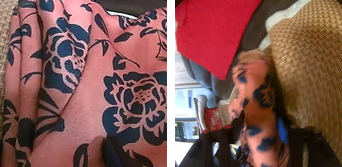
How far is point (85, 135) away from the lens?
10.4cm

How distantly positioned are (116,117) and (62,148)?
44mm

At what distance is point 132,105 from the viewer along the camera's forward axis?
13.4 cm

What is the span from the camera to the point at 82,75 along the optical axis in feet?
0.40

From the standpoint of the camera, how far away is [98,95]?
12.2cm

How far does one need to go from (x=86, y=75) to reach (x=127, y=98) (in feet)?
0.11

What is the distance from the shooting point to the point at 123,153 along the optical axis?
0.09m

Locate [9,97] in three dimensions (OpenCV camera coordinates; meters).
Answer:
(-0.046, 0.009, 0.117)

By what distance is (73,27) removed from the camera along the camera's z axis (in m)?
0.14

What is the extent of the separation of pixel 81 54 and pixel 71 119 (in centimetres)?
4.7

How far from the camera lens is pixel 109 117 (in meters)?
0.12

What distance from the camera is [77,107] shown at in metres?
0.11

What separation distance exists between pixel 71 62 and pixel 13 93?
0.04 m

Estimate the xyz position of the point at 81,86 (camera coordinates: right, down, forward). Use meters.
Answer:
(-0.001, 0.002, 0.117)

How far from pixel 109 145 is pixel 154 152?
1.36 inches

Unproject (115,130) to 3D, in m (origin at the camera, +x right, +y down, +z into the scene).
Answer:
(0.021, 0.029, 0.120)

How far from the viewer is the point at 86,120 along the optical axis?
10.8cm
